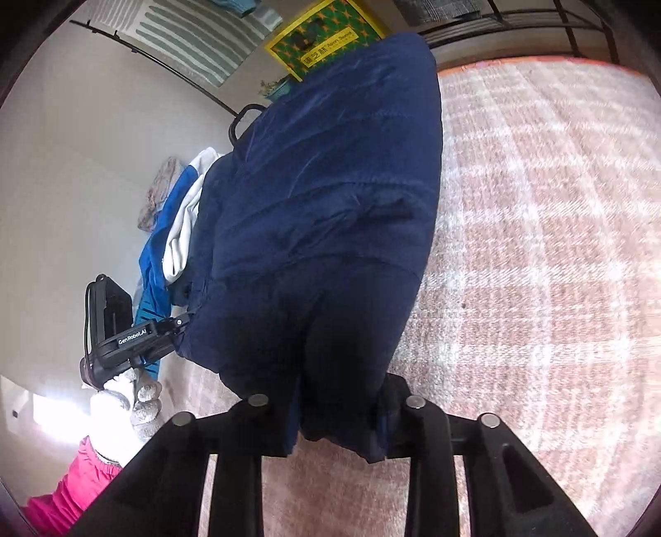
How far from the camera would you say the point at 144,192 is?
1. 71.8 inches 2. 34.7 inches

1. 71.8 inches

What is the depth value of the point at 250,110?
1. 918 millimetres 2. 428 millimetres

1. 918 millimetres

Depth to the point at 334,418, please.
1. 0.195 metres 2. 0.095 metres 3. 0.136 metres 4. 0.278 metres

2. 0.095 metres

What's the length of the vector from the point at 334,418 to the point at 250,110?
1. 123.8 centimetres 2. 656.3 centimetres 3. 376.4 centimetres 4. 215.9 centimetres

1. 123.8 centimetres

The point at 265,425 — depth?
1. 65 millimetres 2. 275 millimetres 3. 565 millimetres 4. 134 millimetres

1. 65 millimetres

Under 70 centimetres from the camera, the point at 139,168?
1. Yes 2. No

2. No

